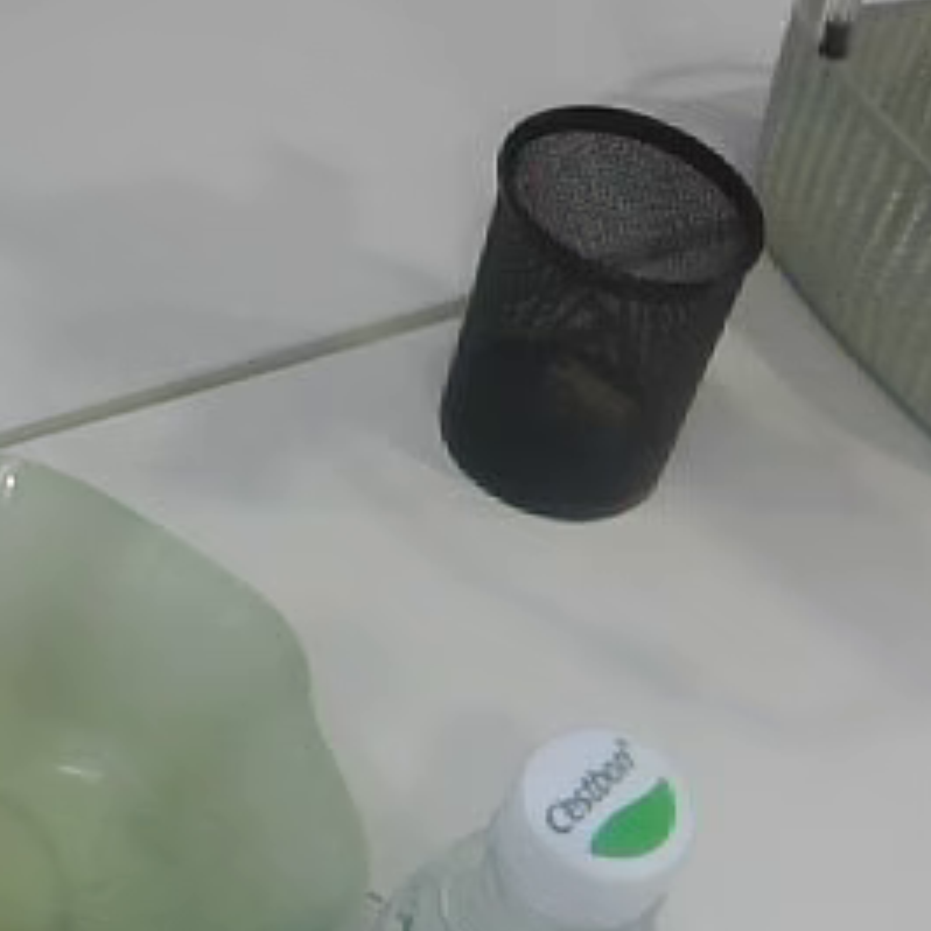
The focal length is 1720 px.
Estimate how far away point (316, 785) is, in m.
0.429
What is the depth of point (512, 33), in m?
0.741
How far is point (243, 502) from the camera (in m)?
0.537
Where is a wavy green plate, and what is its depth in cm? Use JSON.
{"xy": [134, 838], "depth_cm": 44.7}
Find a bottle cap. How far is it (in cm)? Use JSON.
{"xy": [593, 820], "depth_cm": 28.4}
